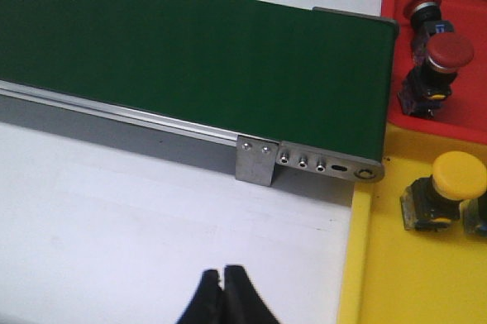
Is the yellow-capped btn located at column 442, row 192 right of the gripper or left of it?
Right

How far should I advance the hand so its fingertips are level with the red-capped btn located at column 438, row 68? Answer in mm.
265 millimetres

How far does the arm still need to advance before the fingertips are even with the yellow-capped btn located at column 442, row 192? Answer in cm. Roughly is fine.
17 centimetres

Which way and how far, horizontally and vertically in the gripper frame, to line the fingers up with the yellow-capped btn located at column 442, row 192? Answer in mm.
153 millimetres to the right; 33 millimetres down

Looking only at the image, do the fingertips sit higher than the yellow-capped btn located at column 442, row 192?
No

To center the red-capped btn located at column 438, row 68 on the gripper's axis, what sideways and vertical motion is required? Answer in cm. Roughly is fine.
18 centimetres to the right; 4 centimetres up

